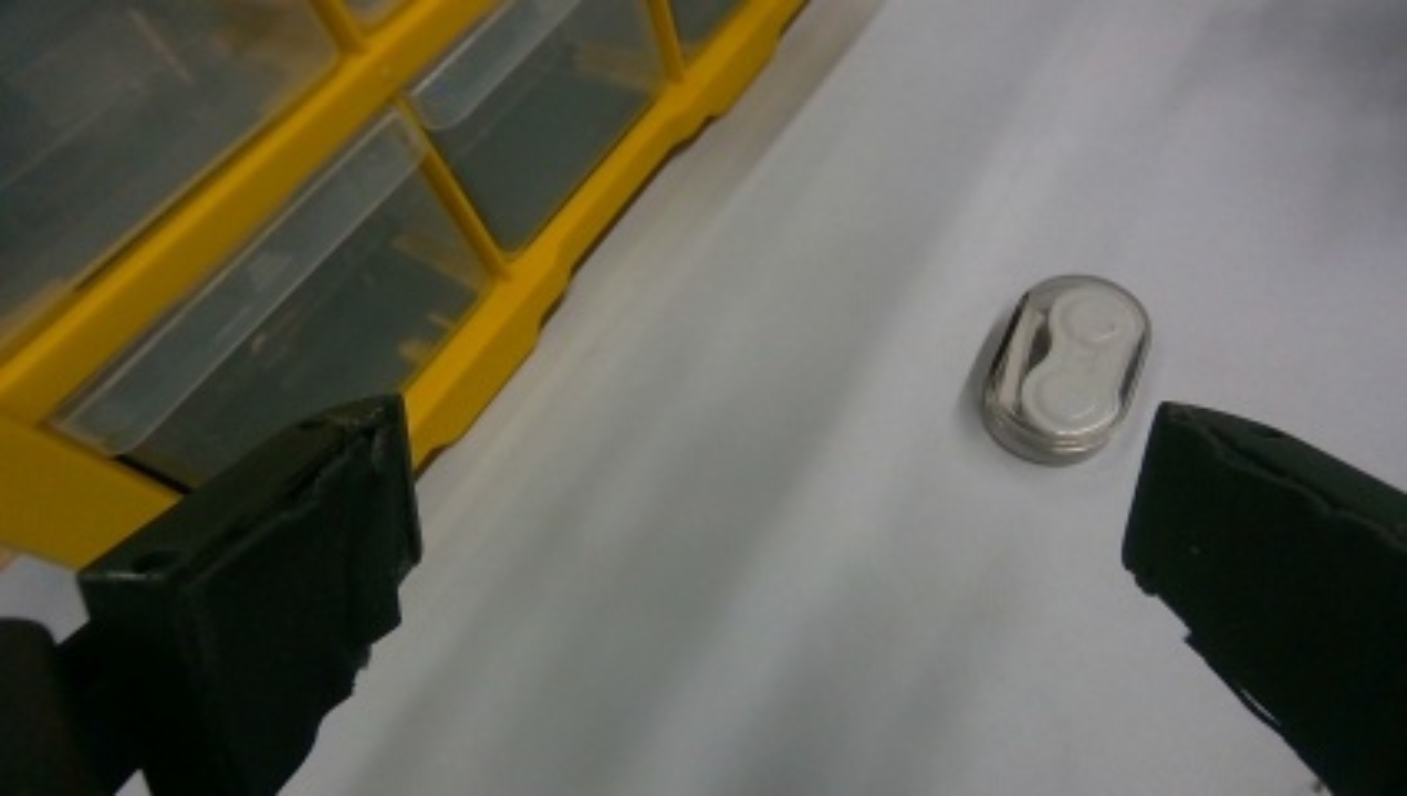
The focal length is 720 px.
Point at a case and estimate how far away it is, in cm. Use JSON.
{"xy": [1066, 366], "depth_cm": 22.0}
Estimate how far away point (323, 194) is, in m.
0.193
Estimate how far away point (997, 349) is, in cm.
22.9
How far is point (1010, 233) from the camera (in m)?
0.273
